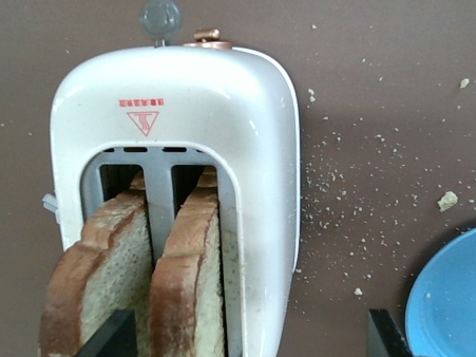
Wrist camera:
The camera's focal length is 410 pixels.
By how much, and which way, is the bread slice seen at (186, 293) off to the side of the gripper? Approximately 1.1 inches left.
